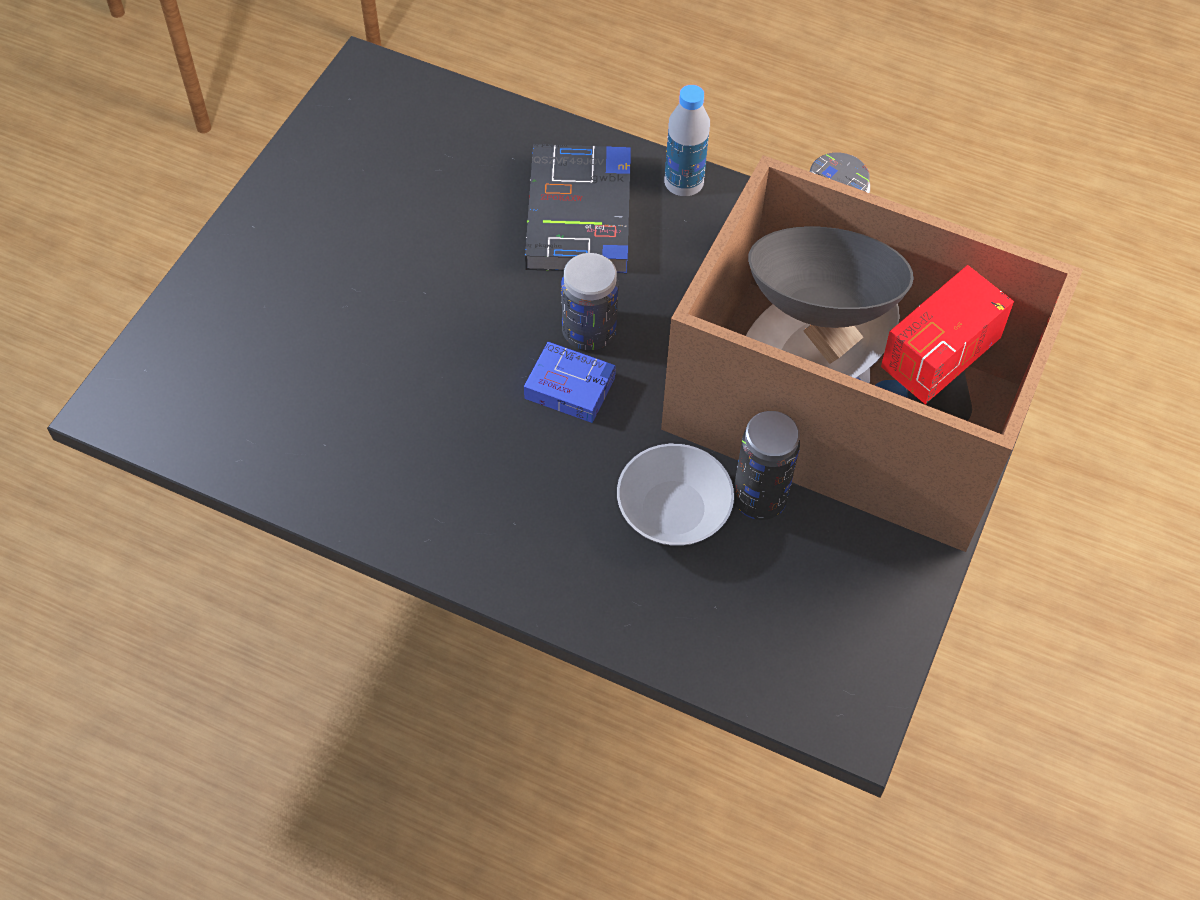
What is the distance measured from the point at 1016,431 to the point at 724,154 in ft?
4.964

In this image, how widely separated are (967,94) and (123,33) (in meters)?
1.692

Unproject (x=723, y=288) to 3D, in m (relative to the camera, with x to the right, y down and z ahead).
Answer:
(0.143, -0.187, 1.817)

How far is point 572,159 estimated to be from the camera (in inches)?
80.66

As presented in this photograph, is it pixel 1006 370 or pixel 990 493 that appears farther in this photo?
pixel 1006 370

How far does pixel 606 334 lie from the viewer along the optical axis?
189.9 centimetres

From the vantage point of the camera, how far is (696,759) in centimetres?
236.0

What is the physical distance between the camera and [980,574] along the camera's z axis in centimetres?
253.3

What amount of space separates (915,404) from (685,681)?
0.385 meters

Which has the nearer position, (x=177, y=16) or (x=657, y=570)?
(x=657, y=570)

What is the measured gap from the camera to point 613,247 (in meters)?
1.972

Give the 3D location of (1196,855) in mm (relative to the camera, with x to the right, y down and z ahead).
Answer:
(874, 594, 2294)

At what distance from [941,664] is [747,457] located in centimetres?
89.4

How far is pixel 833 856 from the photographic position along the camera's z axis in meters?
2.284

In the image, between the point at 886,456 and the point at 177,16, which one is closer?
the point at 886,456

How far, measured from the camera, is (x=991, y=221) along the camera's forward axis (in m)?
2.927

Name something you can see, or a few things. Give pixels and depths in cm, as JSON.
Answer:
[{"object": "jar", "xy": [766, 465], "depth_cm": 169.4}, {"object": "block", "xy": [833, 340], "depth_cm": 175.0}]

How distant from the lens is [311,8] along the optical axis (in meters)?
3.197
